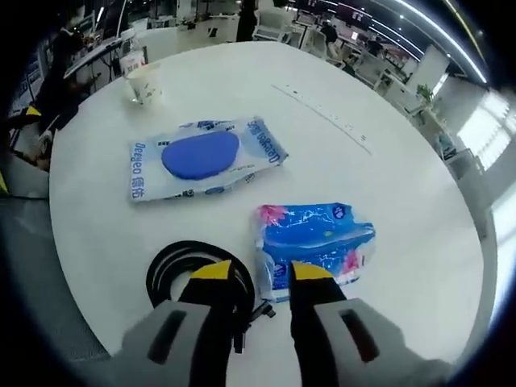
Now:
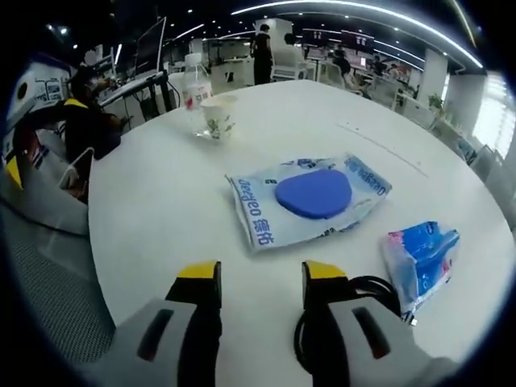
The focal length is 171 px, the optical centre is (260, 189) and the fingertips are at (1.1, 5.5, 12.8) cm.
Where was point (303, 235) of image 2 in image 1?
[168, 192]
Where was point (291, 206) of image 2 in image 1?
[168, 167]
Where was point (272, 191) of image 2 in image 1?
[161, 152]
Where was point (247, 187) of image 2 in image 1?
[140, 149]
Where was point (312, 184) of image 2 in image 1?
[200, 146]
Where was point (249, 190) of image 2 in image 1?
[140, 152]
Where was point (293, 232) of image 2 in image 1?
[161, 189]
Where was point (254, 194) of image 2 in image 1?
[143, 155]
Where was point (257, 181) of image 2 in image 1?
[152, 144]
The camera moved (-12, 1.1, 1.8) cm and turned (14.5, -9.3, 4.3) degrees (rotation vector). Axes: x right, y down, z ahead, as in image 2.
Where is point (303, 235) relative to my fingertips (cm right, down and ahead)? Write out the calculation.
In image 1: (168, 192)
Lens distortion: too large to triangulate
Depth by eye ≈ 16.6 cm
Right of the camera ≈ 4.3 cm
Down from the camera ≈ 4.6 cm
Offset = (right, down, depth) - fingertips = (4.3, 4.6, 16.6) - (1.1, 5.5, 12.8) = (3.2, -0.9, 3.8) cm
Between the fingers? no
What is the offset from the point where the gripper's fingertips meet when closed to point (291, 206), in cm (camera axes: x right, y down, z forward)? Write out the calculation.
In image 1: (168, 167)
Lens distortion: too large to triangulate
Depth by eye ≈ 19.2 cm
Right of the camera = (x - centre x) * depth / focal length = (291 - 260) * 19.2 / 171 = 3.5 cm
Down from the camera = (y - centre y) * depth / focal length = (206 - 189) * 19.2 / 171 = 1.9 cm
Offset = (right, down, depth) - fingertips = (3.5, 1.9, 19.2) - (1.1, 5.5, 12.8) = (2.4, -3.6, 6.4) cm
Between the fingers? no
